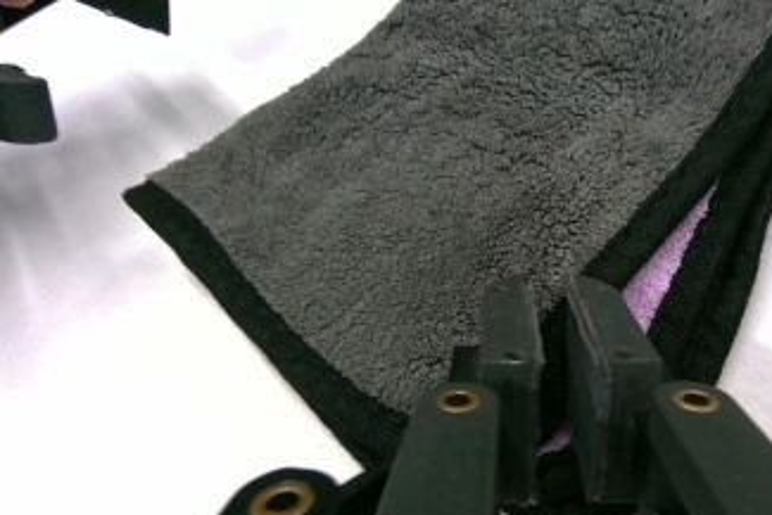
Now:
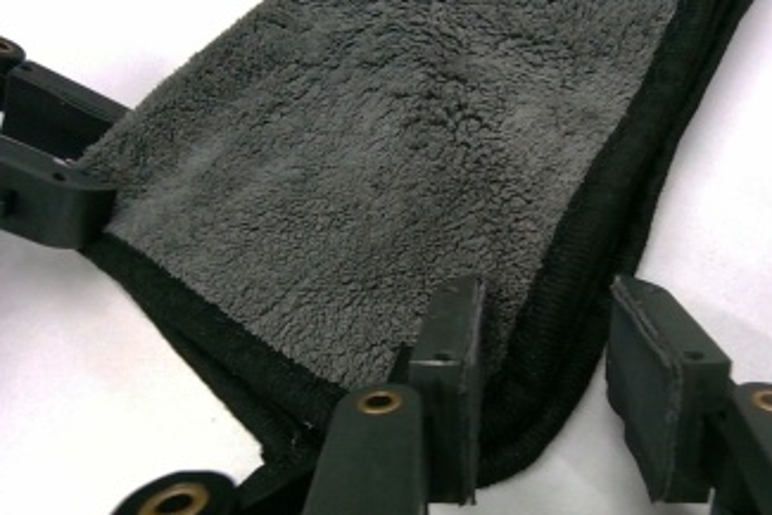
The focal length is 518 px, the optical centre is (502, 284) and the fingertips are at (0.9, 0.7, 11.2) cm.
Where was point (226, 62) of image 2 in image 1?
[312, 88]
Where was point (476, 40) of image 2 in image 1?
[552, 70]
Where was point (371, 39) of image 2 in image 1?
[450, 69]
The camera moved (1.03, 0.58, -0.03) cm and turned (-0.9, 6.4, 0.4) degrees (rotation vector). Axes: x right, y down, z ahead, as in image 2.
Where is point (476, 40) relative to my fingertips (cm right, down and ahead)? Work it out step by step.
Same point in image 1: (552, 70)
Lens distortion: small
Without the rotation = (552, 70) rotated by (0.9, -6.4, -0.4) degrees = (493, 61)
Parallax in y = 61 − 40 = 21 px
Pixels from centre = 61 − 284 = -223 px
Depth = (focal length × move down − pixels from centre × move ahead) / parallax = (518 × 0.58 − (-223) × (-0.03)) / 21 = (300.44 − 6.69) / 21 = 293.75 / 21 = 14.0 cm
Right of the camera = (x − centre x) × depth / focal length = (476 − 502) × 14.0 / 518 = -0.7 cm
Down from the camera = (y − centre y) × depth / focal length = (40 − 284) × 14.0 / 518 = -6.6 cm
Offset = (right, down, depth) − fingertips = (-0.7, -6.6, 14.0) − (0.9, 0.7, 11.2) = (-1.6, -7.3, 2.8) cm
Between the fingers? no
